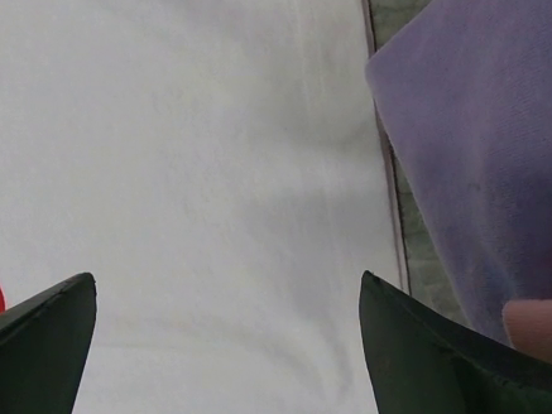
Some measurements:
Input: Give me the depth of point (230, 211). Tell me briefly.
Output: Measured from the camera, point (230, 211) is 224 millimeters away.
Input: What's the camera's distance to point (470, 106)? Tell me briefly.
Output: From the viewpoint of this photo, point (470, 106) is 120 millimeters away.
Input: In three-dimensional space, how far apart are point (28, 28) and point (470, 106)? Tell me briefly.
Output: A string stretched from point (28, 28) to point (470, 106) would measure 191 millimeters.
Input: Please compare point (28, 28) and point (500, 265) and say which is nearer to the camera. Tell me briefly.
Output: Depth-wise, of point (28, 28) and point (500, 265), the nearer is point (500, 265).
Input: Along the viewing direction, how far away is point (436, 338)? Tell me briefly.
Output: The camera is separated from point (436, 338) by 94 millimeters.
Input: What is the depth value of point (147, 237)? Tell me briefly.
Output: Point (147, 237) is at a depth of 239 millimeters.
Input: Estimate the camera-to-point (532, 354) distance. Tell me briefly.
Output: In camera coordinates, point (532, 354) has a depth of 106 millimeters.
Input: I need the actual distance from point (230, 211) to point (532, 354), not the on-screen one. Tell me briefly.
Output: A string stretched from point (230, 211) to point (532, 354) would measure 142 millimeters.
